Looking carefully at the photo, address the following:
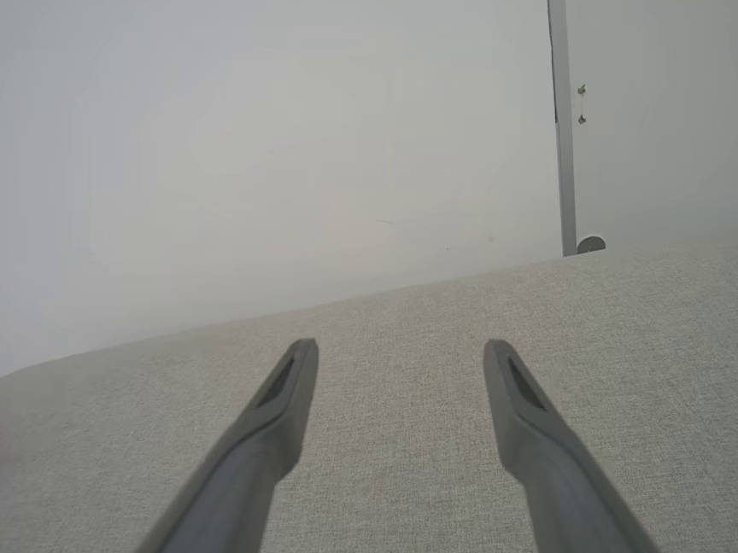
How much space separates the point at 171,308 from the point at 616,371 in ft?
2.08

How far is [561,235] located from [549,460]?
0.56 metres

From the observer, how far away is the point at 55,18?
1.730 ft

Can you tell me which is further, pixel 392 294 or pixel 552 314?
pixel 392 294

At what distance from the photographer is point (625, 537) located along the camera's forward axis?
5.9 centimetres

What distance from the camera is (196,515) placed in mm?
64

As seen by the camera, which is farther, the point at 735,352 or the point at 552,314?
the point at 552,314

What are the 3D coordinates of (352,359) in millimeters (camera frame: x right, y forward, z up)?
(-13, 342, -68)

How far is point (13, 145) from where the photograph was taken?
601 millimetres

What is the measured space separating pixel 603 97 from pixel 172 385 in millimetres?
603

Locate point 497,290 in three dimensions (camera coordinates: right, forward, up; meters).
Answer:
(0.116, 0.376, -0.013)

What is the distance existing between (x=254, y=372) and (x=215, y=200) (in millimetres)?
319

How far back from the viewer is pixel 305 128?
0.55 meters

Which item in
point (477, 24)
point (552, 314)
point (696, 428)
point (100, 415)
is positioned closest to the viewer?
point (696, 428)

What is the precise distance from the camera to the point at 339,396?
1.008ft

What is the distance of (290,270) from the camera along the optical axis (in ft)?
2.08

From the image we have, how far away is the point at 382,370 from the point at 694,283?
25.3 centimetres

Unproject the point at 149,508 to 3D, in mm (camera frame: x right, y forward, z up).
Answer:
(-141, 275, -149)

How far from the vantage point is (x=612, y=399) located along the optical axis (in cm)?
23.7

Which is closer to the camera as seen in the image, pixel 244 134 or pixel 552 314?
pixel 552 314

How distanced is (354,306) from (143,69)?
1.353ft

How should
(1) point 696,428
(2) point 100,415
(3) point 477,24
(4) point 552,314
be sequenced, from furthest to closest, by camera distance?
(3) point 477,24
(2) point 100,415
(4) point 552,314
(1) point 696,428

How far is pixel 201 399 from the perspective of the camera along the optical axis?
361mm
